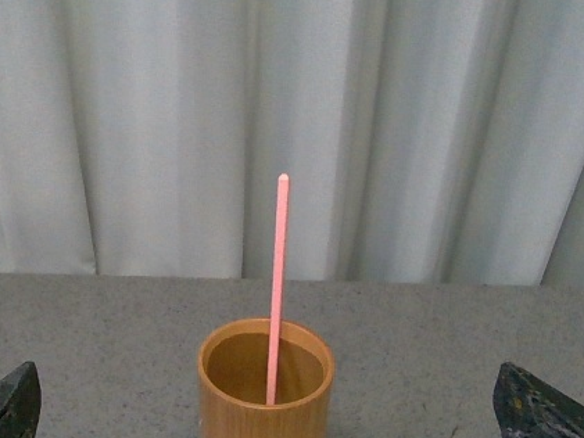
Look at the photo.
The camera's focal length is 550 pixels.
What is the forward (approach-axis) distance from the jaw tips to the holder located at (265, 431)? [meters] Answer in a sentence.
The axial distance from the jaws to the holder located at (265, 431) is 0.143 meters.

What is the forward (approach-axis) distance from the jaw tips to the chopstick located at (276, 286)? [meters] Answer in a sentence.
The axial distance from the jaws to the chopstick located at (276, 286) is 0.225 meters.

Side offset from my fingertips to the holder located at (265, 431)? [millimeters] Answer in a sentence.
To line the gripper up with the holder located at (265, 431), it needs to move 22 millimeters to the right.

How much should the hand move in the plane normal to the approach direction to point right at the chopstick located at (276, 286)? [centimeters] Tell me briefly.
Shift 3.4 centimeters to the right and 12.8 centimeters down.

